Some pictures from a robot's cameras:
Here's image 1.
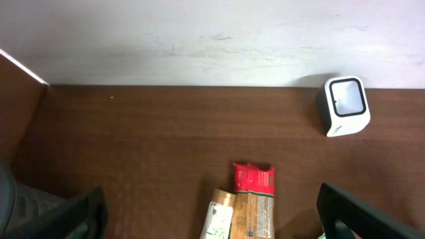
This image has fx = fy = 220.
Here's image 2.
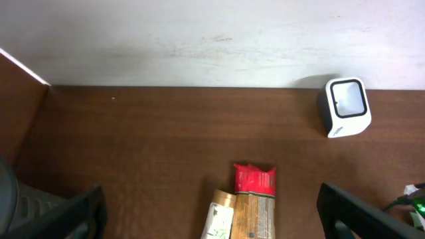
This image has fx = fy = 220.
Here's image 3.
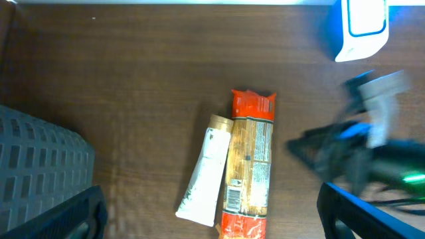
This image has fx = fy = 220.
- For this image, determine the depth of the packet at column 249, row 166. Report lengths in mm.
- 409 millimetres
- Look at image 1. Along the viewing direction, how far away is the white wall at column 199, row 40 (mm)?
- 456 millimetres
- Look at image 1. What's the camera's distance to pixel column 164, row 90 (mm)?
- 609 millimetres
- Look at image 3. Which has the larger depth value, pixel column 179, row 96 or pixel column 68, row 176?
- pixel column 179, row 96
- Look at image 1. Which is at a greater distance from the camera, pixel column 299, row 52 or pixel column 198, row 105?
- pixel column 198, row 105
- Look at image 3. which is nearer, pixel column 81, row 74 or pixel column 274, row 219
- pixel column 274, row 219
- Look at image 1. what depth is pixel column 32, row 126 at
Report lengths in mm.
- 575 millimetres
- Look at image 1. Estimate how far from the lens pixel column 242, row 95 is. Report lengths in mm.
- 591 millimetres
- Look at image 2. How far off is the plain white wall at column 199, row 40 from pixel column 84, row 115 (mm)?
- 384 millimetres
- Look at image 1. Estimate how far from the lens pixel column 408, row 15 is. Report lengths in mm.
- 379 millimetres
